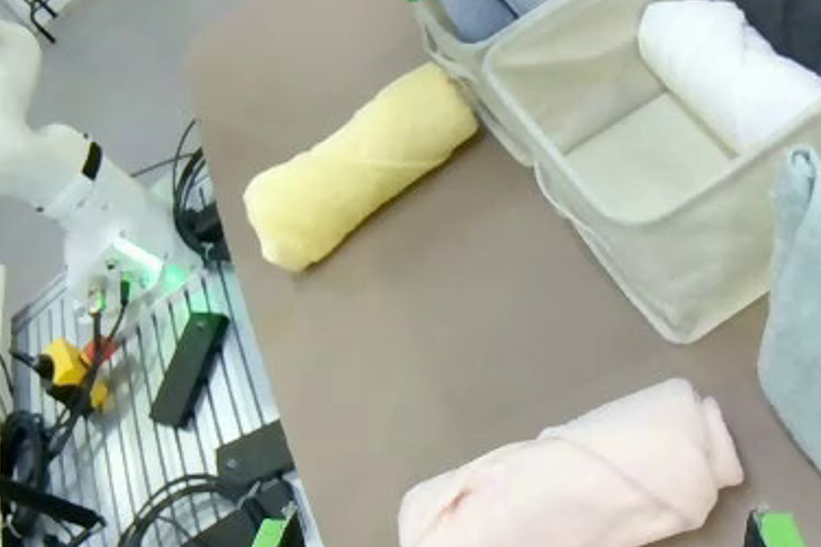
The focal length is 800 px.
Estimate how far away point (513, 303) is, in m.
0.620
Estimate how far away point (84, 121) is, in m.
2.998
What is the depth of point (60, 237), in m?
2.583
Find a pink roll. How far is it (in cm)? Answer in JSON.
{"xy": [618, 480], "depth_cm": 44.4}
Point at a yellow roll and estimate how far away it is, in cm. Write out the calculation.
Position in the image: (305, 202)
Opposite edges: (258, 239), (461, 98)
Size in the image = √((461 - 258)² + (239 - 98)²) = 247 px
Actual size ≈ 21.6 cm
Distance from the camera = focal length × actual size / size in the image = 800 × 21.6 / 247 = 70.0 cm
